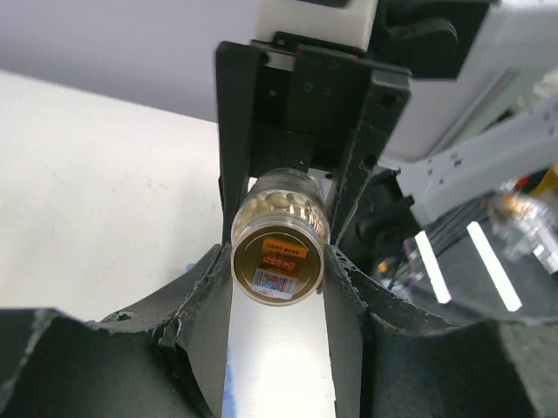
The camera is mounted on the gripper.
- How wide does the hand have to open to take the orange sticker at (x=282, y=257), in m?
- I'd say 0.018 m.
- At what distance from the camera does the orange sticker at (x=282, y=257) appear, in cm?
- 14.2 cm.
